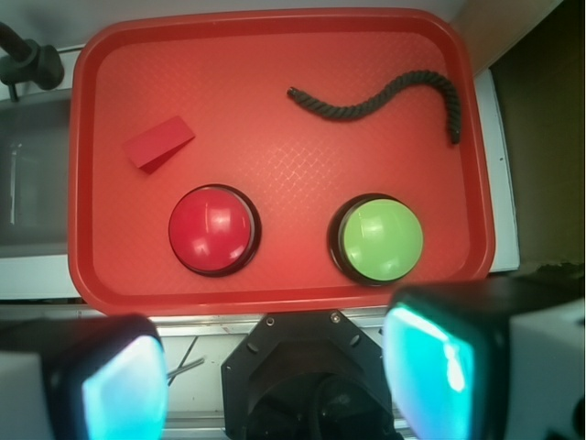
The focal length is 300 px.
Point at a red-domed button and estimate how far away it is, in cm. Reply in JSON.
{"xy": [211, 229], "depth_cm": 26.3}
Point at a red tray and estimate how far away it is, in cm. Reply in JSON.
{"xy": [274, 38], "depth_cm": 31.3}
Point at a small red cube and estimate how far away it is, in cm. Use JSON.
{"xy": [157, 143], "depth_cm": 28.9}
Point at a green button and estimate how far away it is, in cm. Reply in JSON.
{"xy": [381, 239], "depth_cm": 26.4}
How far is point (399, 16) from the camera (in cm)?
30.6
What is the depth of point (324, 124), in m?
0.31
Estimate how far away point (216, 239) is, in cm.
26.4
